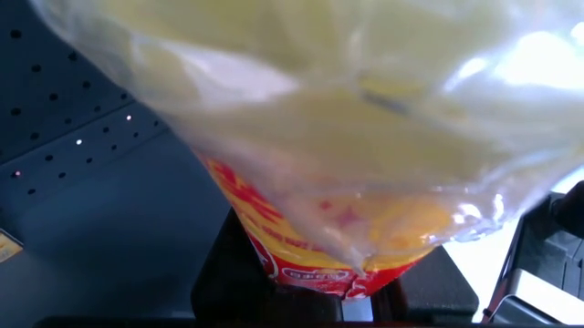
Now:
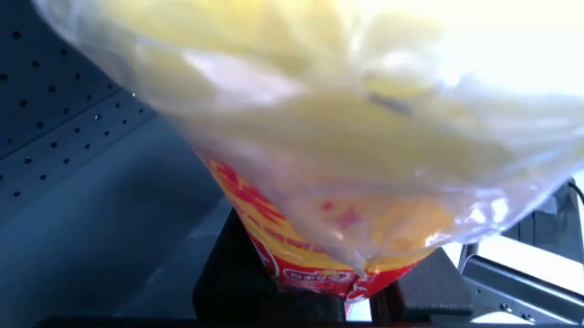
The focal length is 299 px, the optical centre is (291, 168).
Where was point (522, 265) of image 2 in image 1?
[563, 315]
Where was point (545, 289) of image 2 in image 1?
out of view
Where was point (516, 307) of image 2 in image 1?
out of view
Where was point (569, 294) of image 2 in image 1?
out of view
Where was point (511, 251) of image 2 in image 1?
[552, 299]
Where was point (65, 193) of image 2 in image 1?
[130, 164]
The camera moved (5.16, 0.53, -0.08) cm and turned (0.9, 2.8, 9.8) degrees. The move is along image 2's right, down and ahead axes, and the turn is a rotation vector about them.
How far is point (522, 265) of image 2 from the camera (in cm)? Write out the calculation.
Same point in image 1: (563, 315)
Lens distortion: small
Without the rotation = (563, 315) rotated by (-0.9, -2.8, -9.8) degrees = (559, 269)
Parallax in x = 559 - 522 = 37 px
Pixels from centre = 559 - 291 = 268 px
Depth = (focal length * move right - pixels from centre * move ahead) / parallax = (299 * 5.16 - 268 * (-0.08)) / 37 = (1542.84 - (-21.44)) / 37 = 1564.28 / 37 = 42.3 cm
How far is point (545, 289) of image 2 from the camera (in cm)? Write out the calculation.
Same point in image 1: out of view, so can't triangulate
Estimated depth ≈ 39.9 cm
